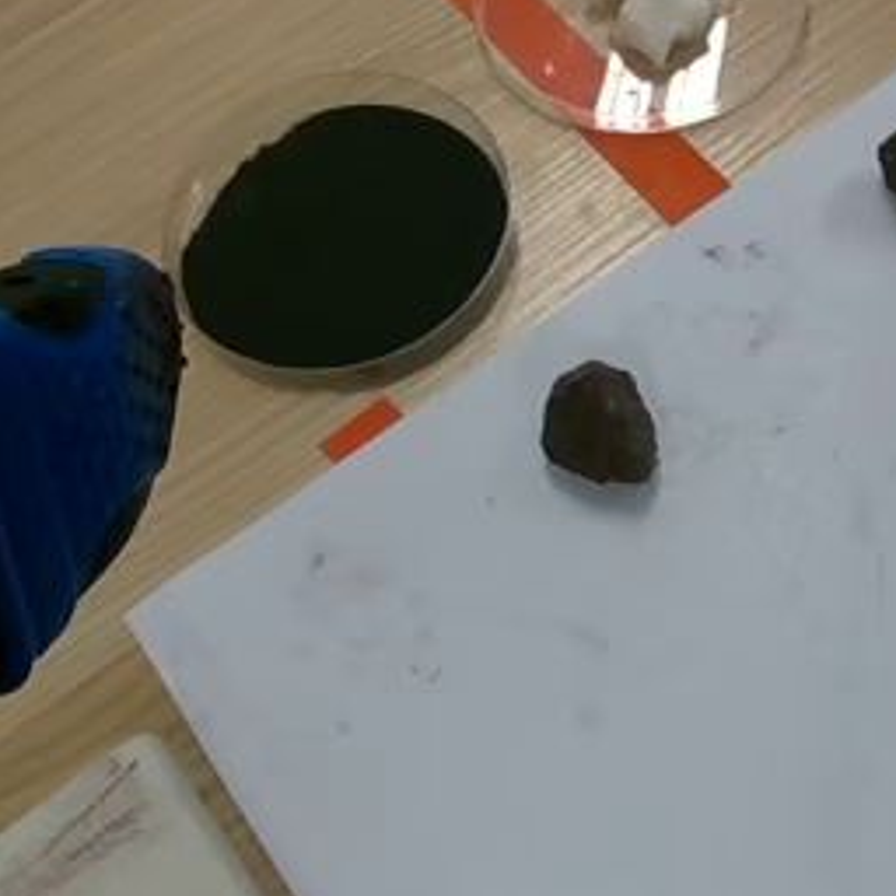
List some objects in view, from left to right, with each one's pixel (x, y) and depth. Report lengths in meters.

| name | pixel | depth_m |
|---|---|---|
| petri dish with black powder | [341, 225] | 0.351 |
| dark brown rock | [596, 421] | 0.306 |

